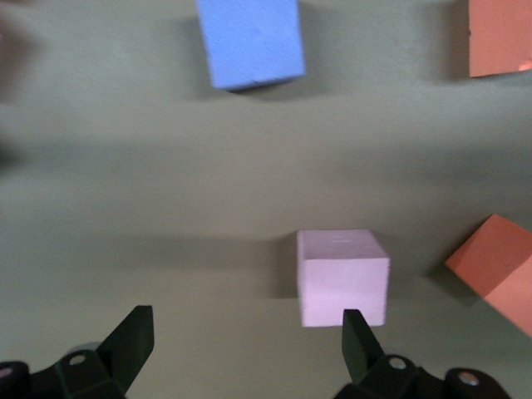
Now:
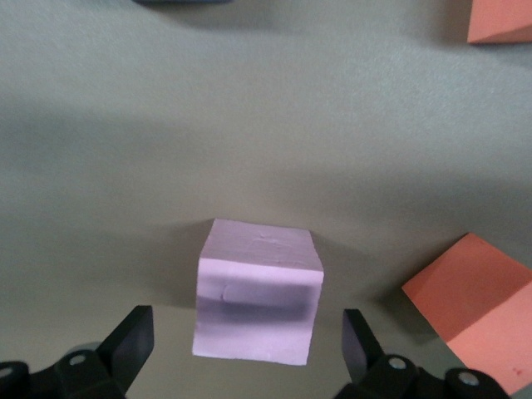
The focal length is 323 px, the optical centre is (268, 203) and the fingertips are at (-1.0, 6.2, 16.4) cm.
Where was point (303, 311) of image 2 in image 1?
[377, 287]
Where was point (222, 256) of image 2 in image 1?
[318, 256]
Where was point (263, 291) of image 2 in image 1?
[349, 277]
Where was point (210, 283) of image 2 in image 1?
[313, 276]
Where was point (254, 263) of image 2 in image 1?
[340, 258]
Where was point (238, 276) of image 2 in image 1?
[331, 269]
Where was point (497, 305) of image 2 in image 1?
[519, 266]
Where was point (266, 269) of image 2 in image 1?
[349, 262]
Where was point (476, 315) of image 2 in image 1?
[504, 275]
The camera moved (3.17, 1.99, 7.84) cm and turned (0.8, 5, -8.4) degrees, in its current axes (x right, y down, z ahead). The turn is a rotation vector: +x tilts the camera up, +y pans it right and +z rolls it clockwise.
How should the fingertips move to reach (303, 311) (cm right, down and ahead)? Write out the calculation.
Same point in image 1: (377, 287)
Lens distortion: small
With the camera's turn undone = (377, 287) rotated by (-0.8, -5, 8.4) degrees = (334, 303)
Parallax in x = 334 - 303 = 31 px
Pixels from centre = 334 - 268 = 66 px
Depth = (focal length · move right - pixels from centre · move ahead) / parallax = (323 · 3.17 - 66 · 7.84) / 31 = (1023.91 - 517.44) / 31 = 506.47 / 31 = 16.3 cm
Right of the camera = (x - centre x) · depth / focal length = (303 - 268) · 16.3 / 323 = 1.8 cm
Down from the camera = (y - centre y) · depth / focal length = (311 - 203) · 16.3 / 323 = 5.5 cm
Offset = (right, down, depth) - fingertips = (1.8, 5.5, 16.3) - (-1.0, 6.2, 16.4) = (2.8, -0.7, -0.1) cm
Would closing now pinch that exact spot? maybe
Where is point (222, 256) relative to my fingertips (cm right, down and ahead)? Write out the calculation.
Same point in image 1: (318, 256)
Lens distortion: small
With the camera's turn undone = (318, 256) rotated by (-0.8, -5, 8.4) degrees = (281, 265)
Parallax in x = 281 - 222 = 59 px
Pixels from centre = 281 - 268 = 13 px
Depth = (focal length · move right - pixels from centre · move ahead) / parallax = (323 · 3.17 - 13 · 7.84) / 59 = (1023.91 - 101.92) / 59 = 921.99 / 59 = 15.6 cm
Right of the camera = (x - centre x) · depth / focal length = (222 - 268) · 15.6 / 323 = -2.2 cm
Down from the camera = (y - centre y) · depth / focal length = (256 - 203) · 15.6 / 323 = 2.6 cm
Offset = (right, down, depth) - fingertips = (-2.2, 2.6, 15.6) - (-1.0, 6.2, 16.4) = (-1.2, -3.6, -0.8) cm
Would closing now pinch that exact spot? no
